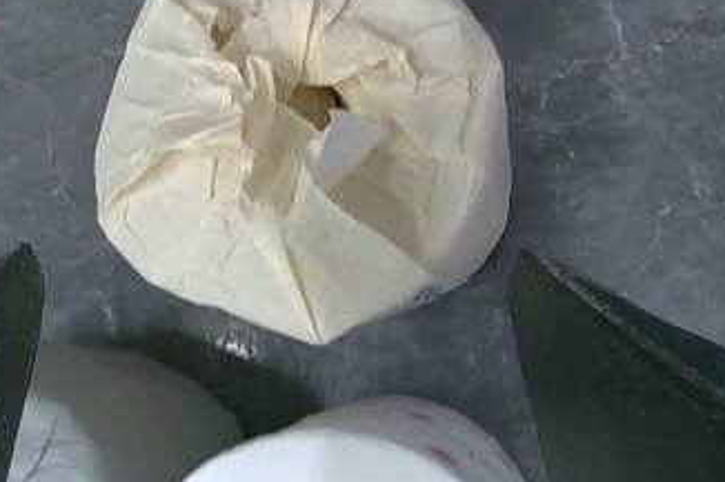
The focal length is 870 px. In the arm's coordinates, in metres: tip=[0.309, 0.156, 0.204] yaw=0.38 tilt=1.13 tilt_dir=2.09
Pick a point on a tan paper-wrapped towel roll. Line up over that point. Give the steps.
Tan paper-wrapped towel roll: pixel (305, 158)
Spot straight below the gripper: (359, 302)
Gap right in the picture: about -0.007 m
Gap up in the picture: about 0.032 m
Picture right, in the arm's axes = (cos(yaw), sin(yaw)) = (cos(0.38), sin(0.38)) = (0.929, 0.371)
Picture up, in the arm's axes = (-sin(yaw), cos(yaw)) = (-0.371, 0.929)
Move = gap right * picture right + gap up * picture up = -0.007 * (0.929, 0.371) + 0.032 * (-0.371, 0.929) = (-0.018, 0.027) m
Goal = tip + move = (0.309, 0.156) + (-0.018, 0.027) = (0.291, 0.183) m
Distance to move = sqrt((-0.018)^2 + 0.027^2) = 0.032 m
Already lined up (within 0.02 m)? 0.032 >= 0.02, so no
